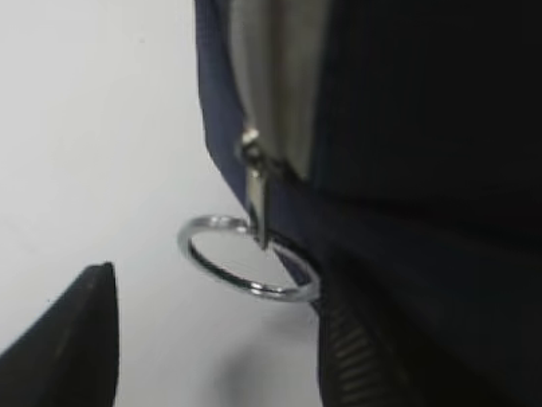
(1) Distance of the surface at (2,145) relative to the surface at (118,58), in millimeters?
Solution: 56mm.
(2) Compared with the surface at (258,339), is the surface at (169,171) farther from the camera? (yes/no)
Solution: Yes.
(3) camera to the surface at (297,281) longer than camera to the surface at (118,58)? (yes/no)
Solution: No.
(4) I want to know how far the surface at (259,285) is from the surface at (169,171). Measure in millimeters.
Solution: 54mm.
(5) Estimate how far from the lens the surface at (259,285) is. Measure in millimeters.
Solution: 187mm.
